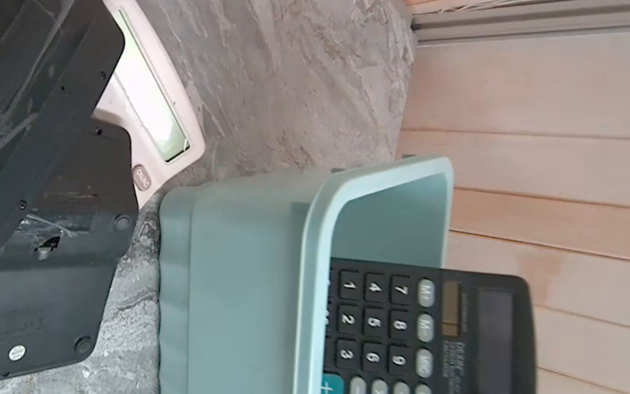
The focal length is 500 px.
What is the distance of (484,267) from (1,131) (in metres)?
0.648

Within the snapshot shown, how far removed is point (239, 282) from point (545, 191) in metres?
0.510

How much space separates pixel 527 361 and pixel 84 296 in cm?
27.9

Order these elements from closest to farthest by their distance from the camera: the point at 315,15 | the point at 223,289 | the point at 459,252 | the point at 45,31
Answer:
the point at 45,31 < the point at 223,289 < the point at 315,15 < the point at 459,252

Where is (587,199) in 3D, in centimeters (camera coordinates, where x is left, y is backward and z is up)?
(-29.3, -69.3, -0.2)

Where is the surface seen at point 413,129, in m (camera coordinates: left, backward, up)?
(-0.125, -0.778, 0.088)

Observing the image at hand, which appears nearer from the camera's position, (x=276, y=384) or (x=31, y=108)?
(x=31, y=108)

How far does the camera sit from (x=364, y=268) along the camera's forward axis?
369 mm

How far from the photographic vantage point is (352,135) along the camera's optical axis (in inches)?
23.90

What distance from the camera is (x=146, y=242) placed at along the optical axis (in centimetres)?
34.6

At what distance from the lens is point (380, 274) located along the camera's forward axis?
368 millimetres

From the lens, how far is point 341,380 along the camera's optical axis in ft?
1.142

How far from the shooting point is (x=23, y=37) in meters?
0.170

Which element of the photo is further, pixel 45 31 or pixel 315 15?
pixel 315 15

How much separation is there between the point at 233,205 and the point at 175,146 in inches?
2.02

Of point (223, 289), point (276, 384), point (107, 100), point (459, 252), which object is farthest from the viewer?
point (459, 252)

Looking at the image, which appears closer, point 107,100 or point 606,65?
point 107,100

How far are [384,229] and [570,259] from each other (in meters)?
0.330

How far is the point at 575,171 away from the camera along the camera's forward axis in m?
0.701

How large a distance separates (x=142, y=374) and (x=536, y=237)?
0.519 meters

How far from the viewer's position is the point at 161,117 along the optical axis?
0.972 feet

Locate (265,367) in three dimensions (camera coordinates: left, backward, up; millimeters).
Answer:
(31, -297, -93)

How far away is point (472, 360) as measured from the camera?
0.366m
